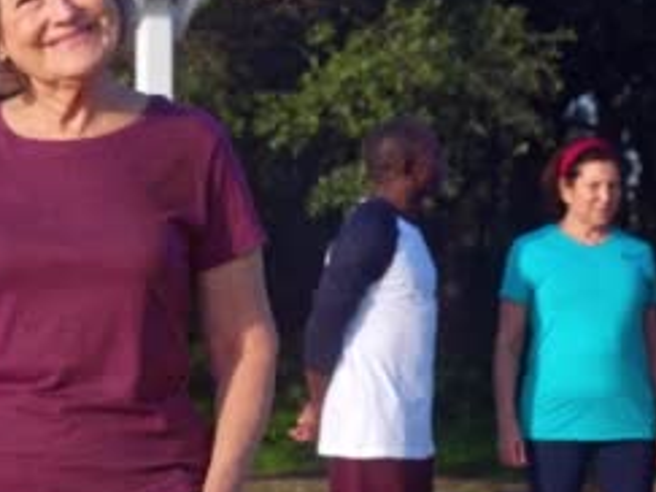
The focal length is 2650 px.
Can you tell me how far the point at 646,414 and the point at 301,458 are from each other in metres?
10.1

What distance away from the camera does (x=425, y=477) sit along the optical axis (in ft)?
26.0

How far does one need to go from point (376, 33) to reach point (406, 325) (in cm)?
659

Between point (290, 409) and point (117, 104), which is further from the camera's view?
point (290, 409)

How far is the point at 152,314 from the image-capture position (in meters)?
4.06

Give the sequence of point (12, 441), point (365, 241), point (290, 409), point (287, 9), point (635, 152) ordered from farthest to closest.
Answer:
point (635, 152) → point (290, 409) → point (287, 9) → point (365, 241) → point (12, 441)

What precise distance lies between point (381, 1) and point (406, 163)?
704cm

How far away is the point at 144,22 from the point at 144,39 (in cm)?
9

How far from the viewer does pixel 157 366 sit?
407cm

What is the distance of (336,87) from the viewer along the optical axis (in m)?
14.0

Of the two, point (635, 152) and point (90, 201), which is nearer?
point (90, 201)

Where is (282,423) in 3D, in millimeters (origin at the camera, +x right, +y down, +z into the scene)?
(-347, 1333, 20023)

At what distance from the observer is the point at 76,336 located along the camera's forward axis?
158 inches

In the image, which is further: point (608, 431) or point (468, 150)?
point (468, 150)

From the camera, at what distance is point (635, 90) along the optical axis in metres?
25.3

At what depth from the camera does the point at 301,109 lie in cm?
1409

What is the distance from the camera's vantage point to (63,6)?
13.5 feet

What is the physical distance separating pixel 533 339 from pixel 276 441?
34.8 feet

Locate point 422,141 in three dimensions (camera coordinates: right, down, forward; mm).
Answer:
(282, -310, 7912)

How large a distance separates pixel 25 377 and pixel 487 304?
77.7 ft

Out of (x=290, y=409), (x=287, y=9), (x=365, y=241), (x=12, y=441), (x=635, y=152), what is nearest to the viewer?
(x=12, y=441)

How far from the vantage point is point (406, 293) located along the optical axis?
7871 mm

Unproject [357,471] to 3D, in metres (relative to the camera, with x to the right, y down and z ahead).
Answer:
(0.09, 0.66, 7.80)
